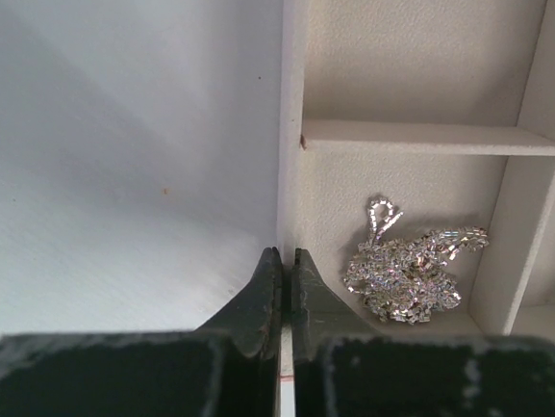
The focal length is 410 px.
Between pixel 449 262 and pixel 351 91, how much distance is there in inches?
3.39

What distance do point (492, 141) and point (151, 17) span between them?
112 millimetres

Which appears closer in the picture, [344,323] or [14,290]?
[344,323]

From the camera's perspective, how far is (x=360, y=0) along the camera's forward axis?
0.12 m

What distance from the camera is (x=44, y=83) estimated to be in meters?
0.12

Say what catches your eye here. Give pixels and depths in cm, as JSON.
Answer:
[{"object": "pink tray", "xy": [422, 138], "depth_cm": 13.0}]

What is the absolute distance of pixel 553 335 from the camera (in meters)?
0.17

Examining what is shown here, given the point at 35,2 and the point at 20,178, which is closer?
the point at 35,2

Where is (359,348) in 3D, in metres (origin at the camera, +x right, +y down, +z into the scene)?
(0.007, 0.011, 0.033)

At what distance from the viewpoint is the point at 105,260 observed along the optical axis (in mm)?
155

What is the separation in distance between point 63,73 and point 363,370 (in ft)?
0.42

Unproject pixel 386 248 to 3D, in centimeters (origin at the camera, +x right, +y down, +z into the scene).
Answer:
(4.4, 1.6, 16.5)

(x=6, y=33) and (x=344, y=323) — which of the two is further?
(x=6, y=33)

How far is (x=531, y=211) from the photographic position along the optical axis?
147 mm

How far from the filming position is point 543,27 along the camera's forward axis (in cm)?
13.4

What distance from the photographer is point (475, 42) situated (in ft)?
0.45

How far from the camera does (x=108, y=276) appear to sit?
0.521 feet

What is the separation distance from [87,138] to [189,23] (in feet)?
0.16
